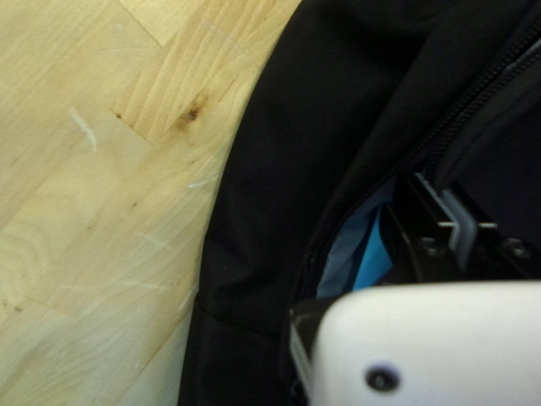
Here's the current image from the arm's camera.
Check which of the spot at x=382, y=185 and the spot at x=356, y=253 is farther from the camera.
the spot at x=356, y=253
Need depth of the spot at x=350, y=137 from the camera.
19.7 cm
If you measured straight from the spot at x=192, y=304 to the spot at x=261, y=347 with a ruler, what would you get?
5.2 cm
